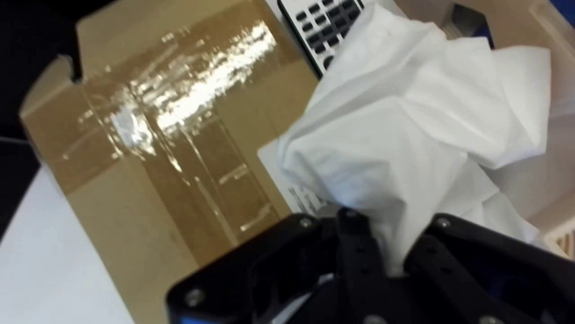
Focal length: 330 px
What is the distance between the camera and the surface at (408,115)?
approximately 12.5 cm
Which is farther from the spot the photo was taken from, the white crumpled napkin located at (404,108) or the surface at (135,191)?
the surface at (135,191)
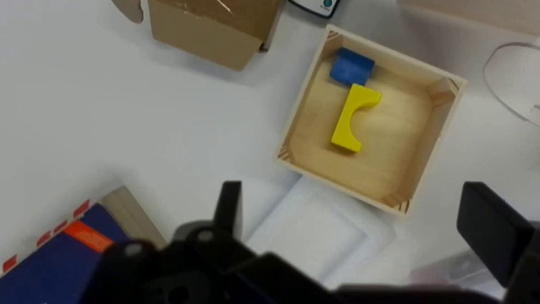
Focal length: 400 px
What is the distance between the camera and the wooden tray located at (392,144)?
approximately 41.0 cm
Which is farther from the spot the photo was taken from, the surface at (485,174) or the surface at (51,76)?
the surface at (51,76)
